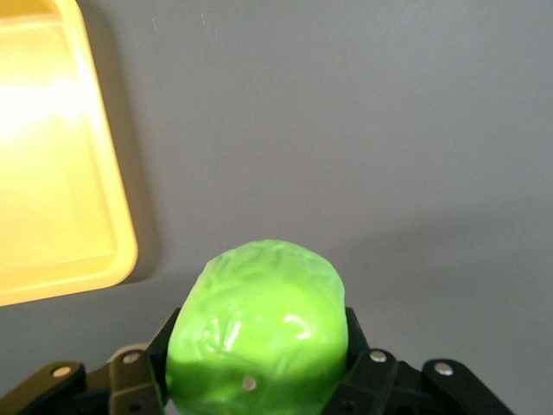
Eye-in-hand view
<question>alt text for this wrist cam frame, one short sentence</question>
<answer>A glossy bright green rounded object sits between black gripper fingers, with a yellow tray at the upper left on a grey surface.</answer>
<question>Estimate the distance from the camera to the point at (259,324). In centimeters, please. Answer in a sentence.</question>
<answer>From the viewpoint of this photo, the point at (259,324) is 11.8cm away.</answer>
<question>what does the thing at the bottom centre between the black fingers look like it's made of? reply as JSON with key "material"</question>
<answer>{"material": "shiny plastic or rubber-like material"}</answer>
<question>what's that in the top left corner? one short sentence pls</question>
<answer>It's part of a yellow tray or shallow bin with a rounded corner.</answer>
